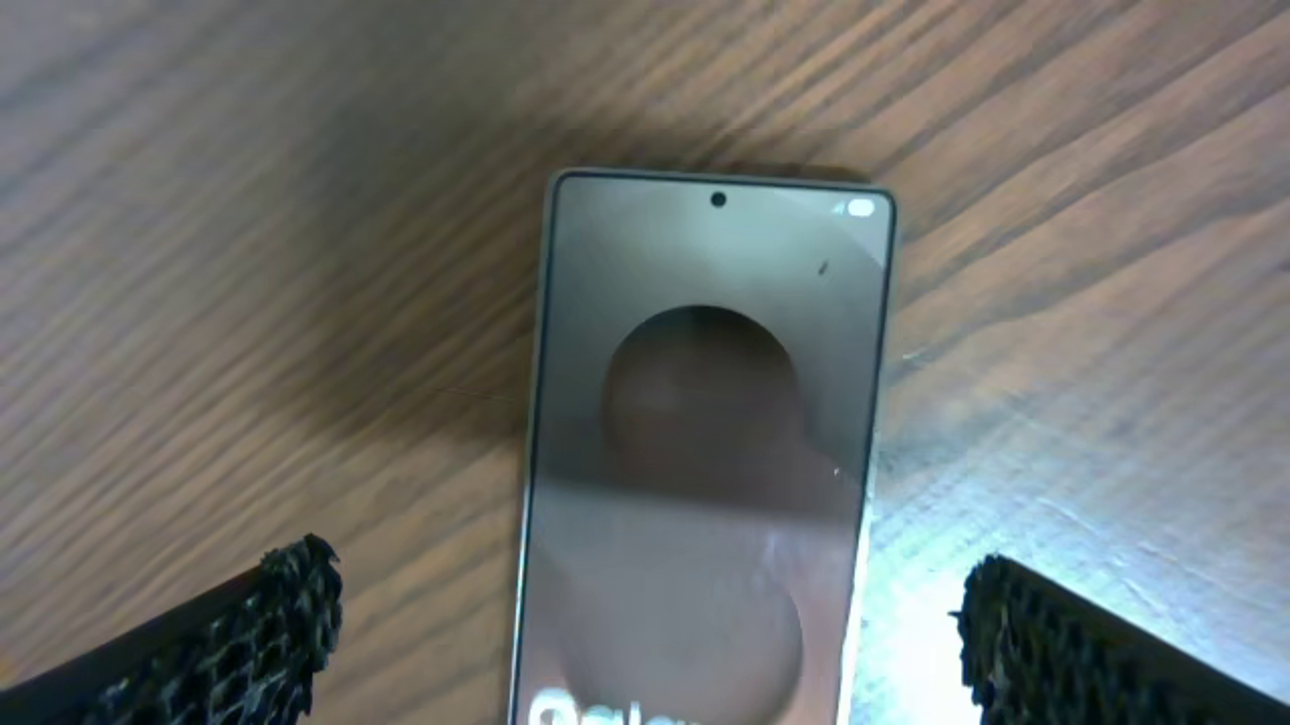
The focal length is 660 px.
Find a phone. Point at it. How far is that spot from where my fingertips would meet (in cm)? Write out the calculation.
Where the fingertips would meet: pixel (643, 595), depth ≈ 9.5 cm
Phone: pixel (714, 291), depth ≈ 14.7 cm
Ahead = object depth - fingertip depth = 14.7 - 9.5 = 5.2 cm
Right of the fingertips ≈ 1.5 cm
Down from the fingertips ≈ -5.0 cm
Total distance = √(ahead² + right² + down²) = √(5.2² + 1.5² + (-5.0)²) = 7.4 cm
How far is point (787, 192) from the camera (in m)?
0.143
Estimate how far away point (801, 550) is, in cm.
14.9
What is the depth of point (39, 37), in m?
0.173
